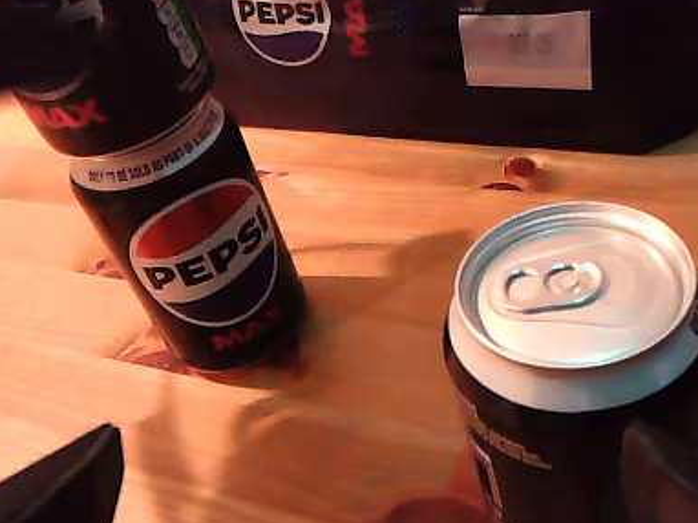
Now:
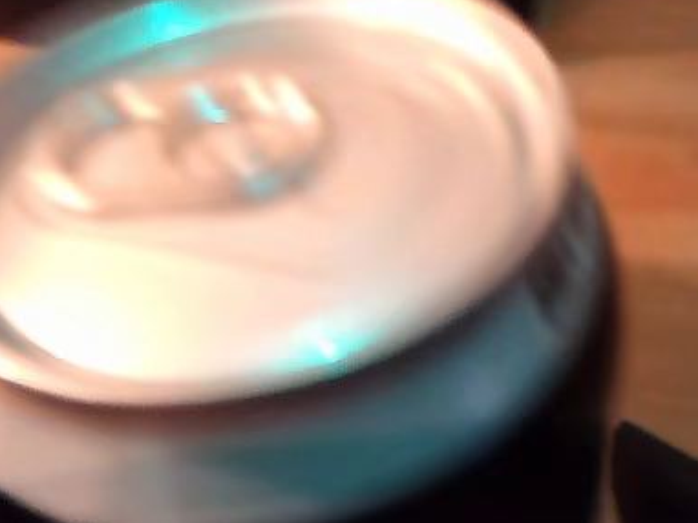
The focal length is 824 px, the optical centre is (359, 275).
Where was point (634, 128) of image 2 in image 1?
out of view
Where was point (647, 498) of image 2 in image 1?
on the gripper
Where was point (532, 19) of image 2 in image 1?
out of view
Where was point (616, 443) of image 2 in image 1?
on the gripper
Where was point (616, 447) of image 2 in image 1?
on the gripper
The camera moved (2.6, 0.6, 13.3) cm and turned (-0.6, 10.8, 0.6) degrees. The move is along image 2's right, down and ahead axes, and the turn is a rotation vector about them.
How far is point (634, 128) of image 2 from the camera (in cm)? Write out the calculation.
Match in image 1: out of view, so can't triangulate
Estimated depth ≈ 24.7 cm
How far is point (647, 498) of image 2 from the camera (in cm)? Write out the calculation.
Match in image 1: it moves with the camera, so can't triangulate
Estimated depth ≈ 11.5 cm
